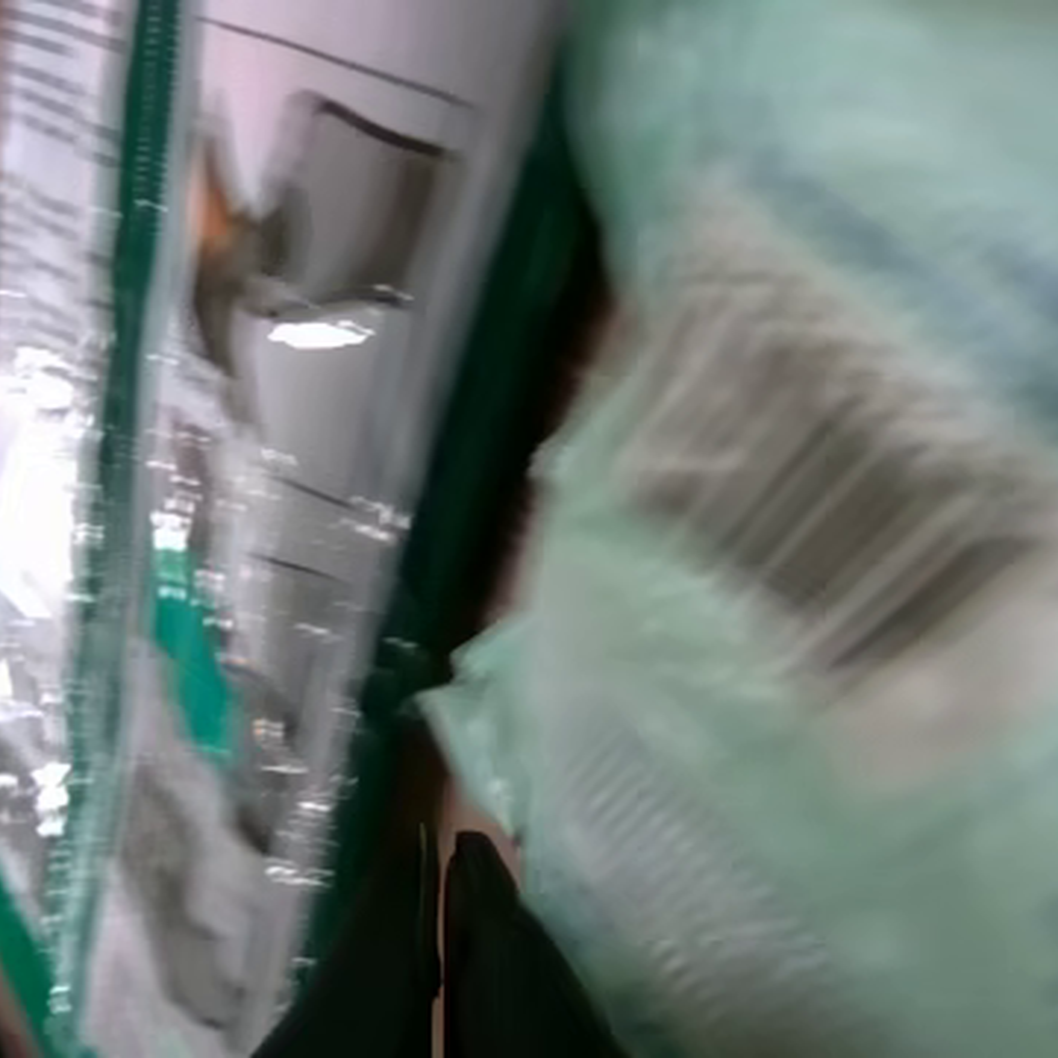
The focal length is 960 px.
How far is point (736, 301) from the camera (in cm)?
6.7
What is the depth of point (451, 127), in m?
0.08
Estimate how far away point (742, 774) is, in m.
0.07
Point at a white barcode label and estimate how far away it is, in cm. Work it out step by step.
Position in the image: (950, 574)
Edge pixels: (648, 364), (1056, 687)
Span in the image = √((1056 − 648)² + (687 − 364)²) = 520 px
Actual span ≈ 3.4 cm
Depth = focal length × actual span ÷ span in the image = 960 × 3.4 ÷ 520 = 6.3 cm
